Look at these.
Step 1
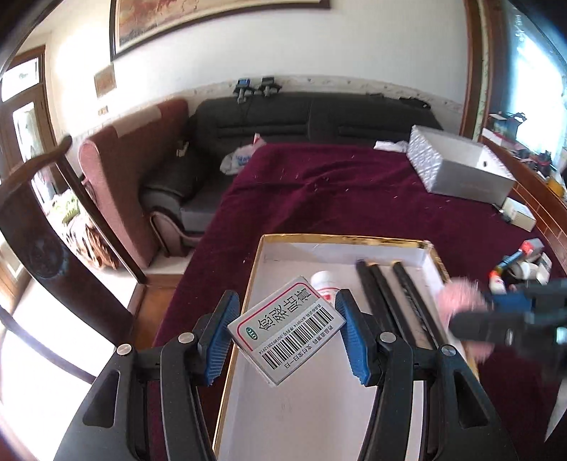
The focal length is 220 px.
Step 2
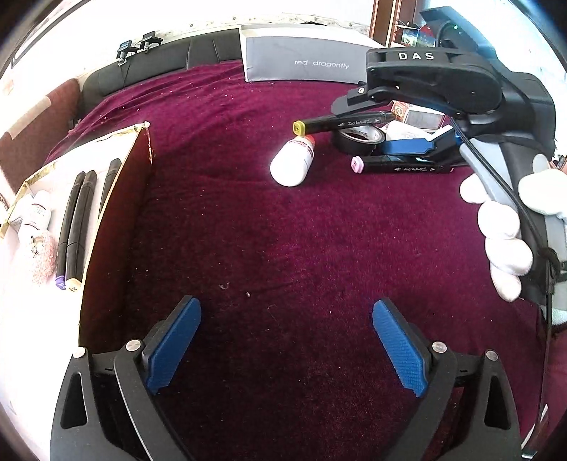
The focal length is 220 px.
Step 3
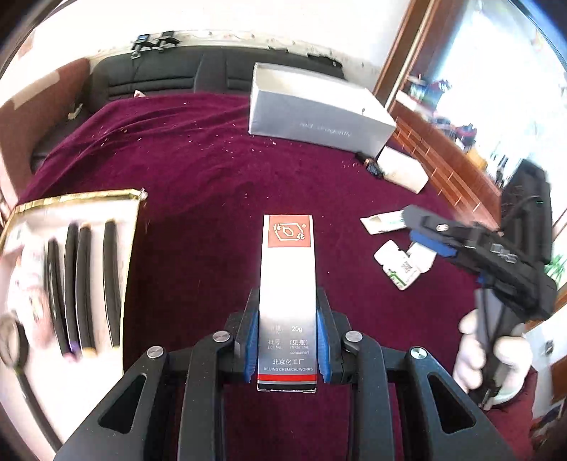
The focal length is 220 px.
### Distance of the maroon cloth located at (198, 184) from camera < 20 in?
yes

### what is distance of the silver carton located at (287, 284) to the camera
3.8 in

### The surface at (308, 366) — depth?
3.2 in

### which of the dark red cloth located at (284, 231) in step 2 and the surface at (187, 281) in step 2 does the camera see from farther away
the dark red cloth located at (284, 231) in step 2

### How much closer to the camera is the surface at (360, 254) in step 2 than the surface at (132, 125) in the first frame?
28.3 in

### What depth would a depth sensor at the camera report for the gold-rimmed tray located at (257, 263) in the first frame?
8.9 in

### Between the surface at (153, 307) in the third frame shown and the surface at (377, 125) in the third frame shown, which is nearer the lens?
the surface at (153, 307) in the third frame shown

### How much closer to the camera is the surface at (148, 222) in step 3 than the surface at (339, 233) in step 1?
4.3 in

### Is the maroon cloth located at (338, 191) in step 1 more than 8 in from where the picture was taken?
yes

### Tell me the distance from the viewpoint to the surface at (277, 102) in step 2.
10.7 in

